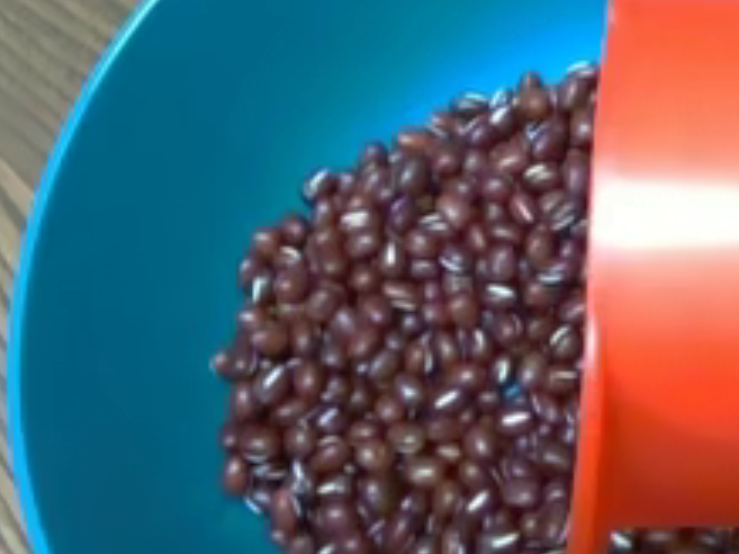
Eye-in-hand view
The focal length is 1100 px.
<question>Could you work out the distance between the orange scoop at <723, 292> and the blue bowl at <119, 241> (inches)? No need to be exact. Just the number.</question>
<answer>5</answer>
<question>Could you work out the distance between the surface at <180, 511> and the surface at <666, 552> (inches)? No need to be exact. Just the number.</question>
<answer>3</answer>
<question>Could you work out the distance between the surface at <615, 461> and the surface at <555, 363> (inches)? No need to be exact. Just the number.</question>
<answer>4</answer>
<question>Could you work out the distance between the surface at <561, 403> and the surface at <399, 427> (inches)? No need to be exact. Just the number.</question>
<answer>1</answer>
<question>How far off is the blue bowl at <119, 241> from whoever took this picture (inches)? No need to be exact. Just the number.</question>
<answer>8</answer>
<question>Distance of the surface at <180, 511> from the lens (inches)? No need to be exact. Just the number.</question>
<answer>7</answer>
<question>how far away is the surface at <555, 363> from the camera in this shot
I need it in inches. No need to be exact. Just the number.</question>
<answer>8</answer>
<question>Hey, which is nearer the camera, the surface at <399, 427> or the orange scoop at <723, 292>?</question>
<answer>orange scoop at <723, 292></answer>
